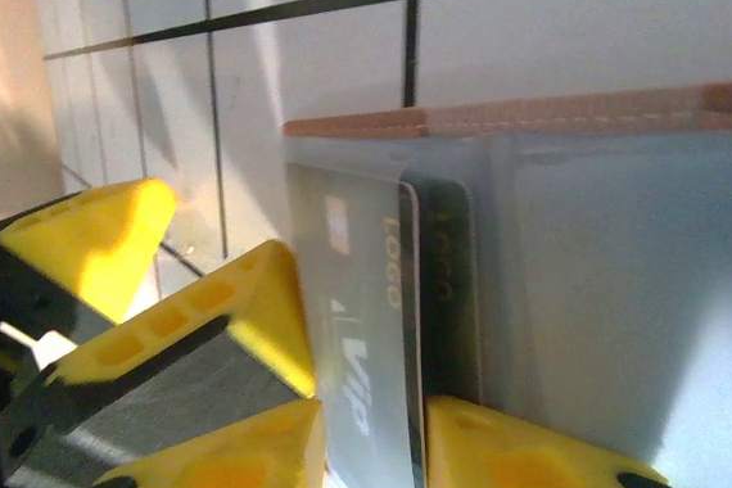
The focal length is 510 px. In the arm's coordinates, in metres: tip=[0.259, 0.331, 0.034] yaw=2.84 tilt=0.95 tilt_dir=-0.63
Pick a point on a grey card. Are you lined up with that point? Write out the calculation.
Grey card: at (360, 347)
Spot straight below the gripper: (396, 412)
Gap right in the picture ≈ -0.012 m
Gap up in the picture ≈ 0.010 m
Picture right, in the arm's axes = (cos(yaw), sin(yaw)) = (cos(2.84), sin(2.84)) = (-0.955, 0.297)
Picture up, in the arm's axes = (-sin(yaw), cos(yaw)) = (-0.297, -0.955)
Move = gap right × picture right + gap up × picture up = -0.012 × (-0.955, 0.297) + 0.010 × (-0.297, -0.955) = (0.008, -0.013) m
Target = tip + move = (0.259, 0.331) + (0.008, -0.013) = (0.267, 0.318) m
Distance to move = √(0.008² + (-0.013)²) = 0.015 m
Lined up (within 0.02 m)? 0.015 < 0.02, so yes
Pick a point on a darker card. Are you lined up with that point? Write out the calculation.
Darker card: at (451, 296)
Spot straight below the gripper: (396, 412)
Gap right in the picture ≈ 0.008 m
Gap up in the picture ≈ 0.025 m
Picture right, in the arm's axes = (cos(yaw), sin(yaw)) = (cos(2.84), sin(2.84)) = (-0.955, 0.297)
Picture up, in the arm's axes = (-sin(yaw), cos(yaw)) = (-0.297, -0.955)
Move = gap right × picture right + gap up × picture up = 0.008 × (-0.955, 0.297) + 0.025 × (-0.297, -0.955) = (-0.015, -0.021) m
Target = tip + move = (0.259, 0.331) + (-0.015, -0.021) = (0.244, 0.310) m
Distance to move = √((-0.015)² + (-0.021)²) = 0.026 m
Lined up (within 0.02 m)? 0.026 ≥ 0.02, so no
